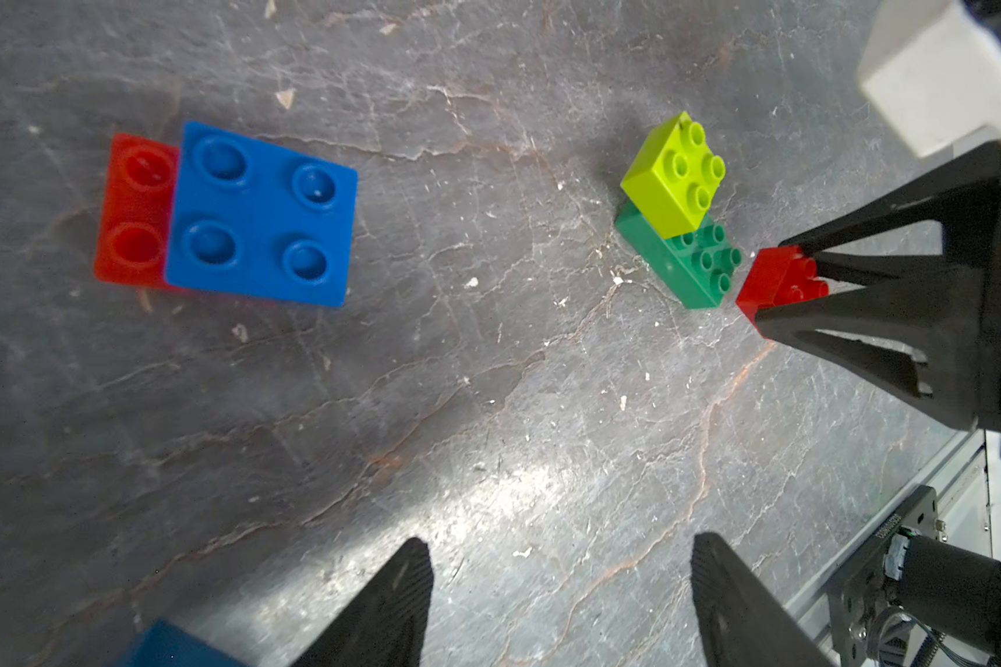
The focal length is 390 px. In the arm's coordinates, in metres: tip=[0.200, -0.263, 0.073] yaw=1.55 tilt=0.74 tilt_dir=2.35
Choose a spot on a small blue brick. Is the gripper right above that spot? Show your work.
Small blue brick: pixel (265, 205)
Where the gripper would land: (470, 487)
Gap right in the image ≈ -0.061 m
Gap up in the image ≈ 0.078 m
Image right, in the arm's axes = (cos(yaw), sin(yaw)) = (cos(1.55), sin(1.55)) = (0.021, 1.000)
Image up, in the arm's axes = (-sin(yaw), cos(yaw)) = (-1.000, 0.021)
Move = gap right * image right + gap up * image up = -0.061 * (0.021, 1.000) + 0.078 * (-1.000, 0.021) = (-0.079, -0.059) m
Goal = tip + move = (0.200, -0.263) + (-0.079, -0.059) = (0.121, -0.322) m
Distance to move = sqrt((-0.079)^2 + (-0.059)^2) = 0.099 m
Lined up (within 0.02 m)? 0.099 >= 0.02, so no
